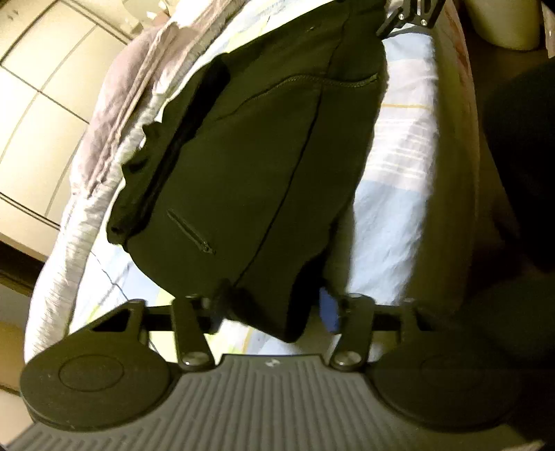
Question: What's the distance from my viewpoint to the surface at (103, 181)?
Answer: ~0.677 m

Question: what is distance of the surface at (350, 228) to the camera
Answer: ~0.172 m

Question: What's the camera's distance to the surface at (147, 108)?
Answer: ~0.746 m

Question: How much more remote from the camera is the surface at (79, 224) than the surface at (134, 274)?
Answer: ~0.216 m

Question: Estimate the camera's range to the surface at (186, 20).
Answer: ~0.767 m

